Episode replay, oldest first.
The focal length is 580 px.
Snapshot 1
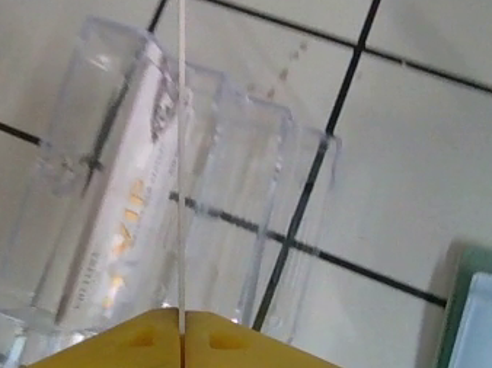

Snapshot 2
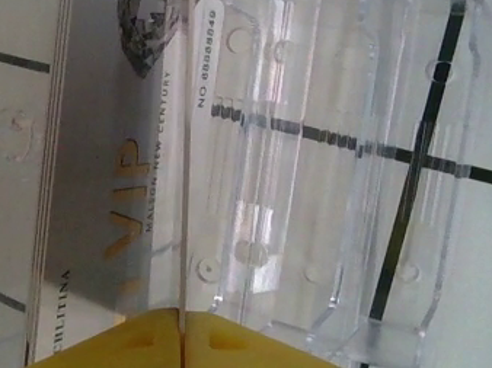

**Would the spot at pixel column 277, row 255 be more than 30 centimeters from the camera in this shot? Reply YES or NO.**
NO

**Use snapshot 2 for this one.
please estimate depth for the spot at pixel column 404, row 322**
The depth at the spot at pixel column 404, row 322 is 18.9 centimeters.

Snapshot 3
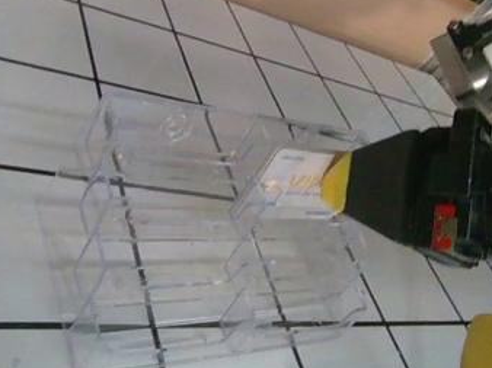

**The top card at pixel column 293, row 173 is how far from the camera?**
The camera is separated from the top card at pixel column 293, row 173 by 34.6 centimeters.

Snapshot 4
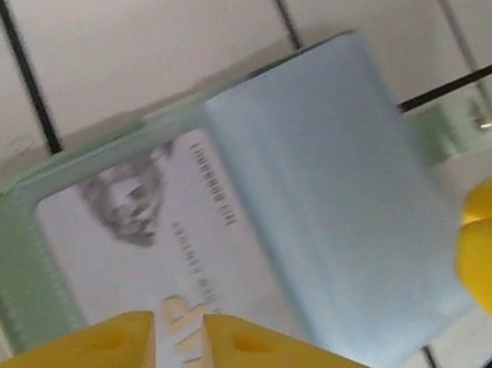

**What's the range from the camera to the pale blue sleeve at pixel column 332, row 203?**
The depth of the pale blue sleeve at pixel column 332, row 203 is 18.4 centimeters.

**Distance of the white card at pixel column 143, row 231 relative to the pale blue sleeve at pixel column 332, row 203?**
The vector from the pale blue sleeve at pixel column 332, row 203 to the white card at pixel column 143, row 231 has a length of 6.4 centimeters.

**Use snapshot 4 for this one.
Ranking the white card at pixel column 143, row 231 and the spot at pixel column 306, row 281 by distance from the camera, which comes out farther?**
Comparing the spot at pixel column 306, row 281 and the white card at pixel column 143, row 231, the more distant object is the spot at pixel column 306, row 281.

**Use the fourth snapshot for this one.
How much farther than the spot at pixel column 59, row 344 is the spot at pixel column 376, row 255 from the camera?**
The spot at pixel column 376, row 255 is farther from the camera than the spot at pixel column 59, row 344 by 11.0 centimeters.

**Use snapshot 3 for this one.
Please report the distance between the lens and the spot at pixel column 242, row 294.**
Measured from the camera, the spot at pixel column 242, row 294 is 38.0 centimeters away.

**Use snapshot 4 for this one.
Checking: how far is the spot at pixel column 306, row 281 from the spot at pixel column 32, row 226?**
The direct distance between the spot at pixel column 306, row 281 and the spot at pixel column 32, row 226 works out to 8.1 centimeters.

